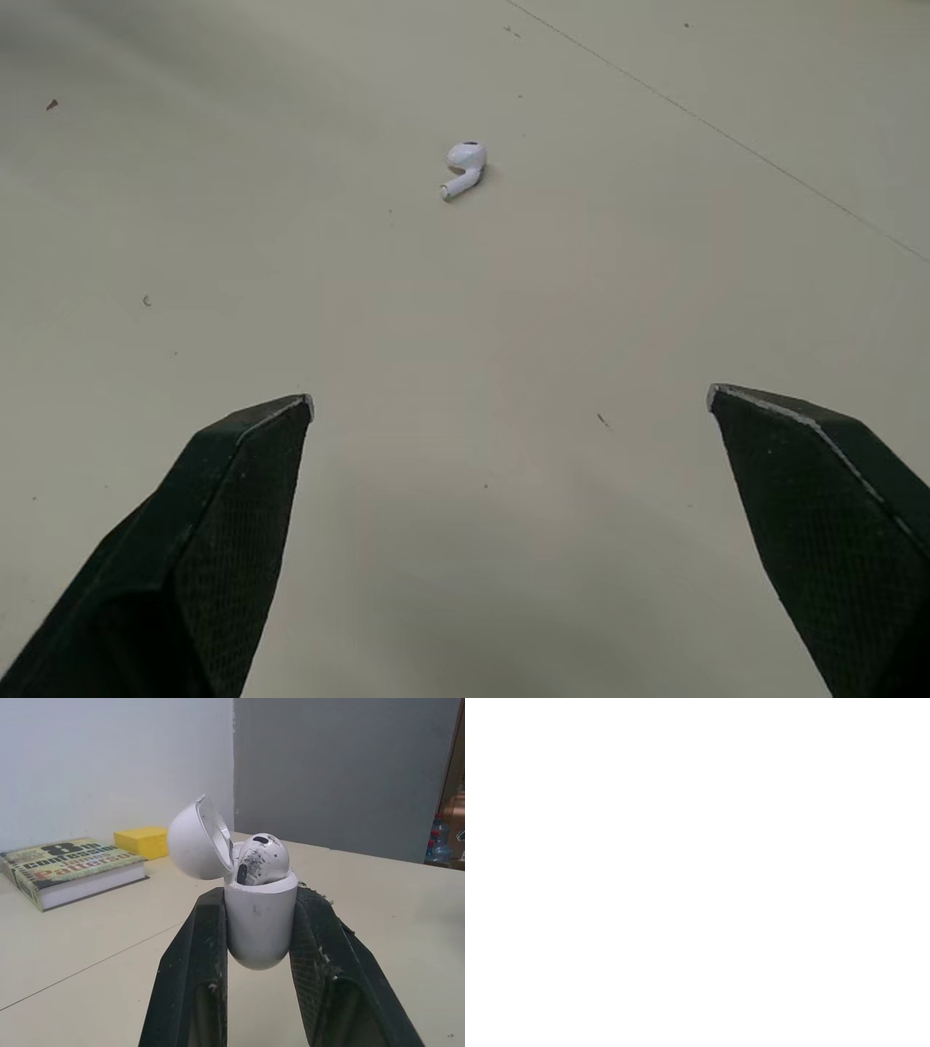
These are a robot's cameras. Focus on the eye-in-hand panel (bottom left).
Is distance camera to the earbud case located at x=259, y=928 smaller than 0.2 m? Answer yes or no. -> yes
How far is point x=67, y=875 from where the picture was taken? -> 39.4 cm
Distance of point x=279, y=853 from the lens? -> 7.5 cm
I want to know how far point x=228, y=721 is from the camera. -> 81.3 cm
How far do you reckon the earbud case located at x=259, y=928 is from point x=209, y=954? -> 1.8 cm
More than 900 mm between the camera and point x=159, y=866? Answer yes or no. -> no
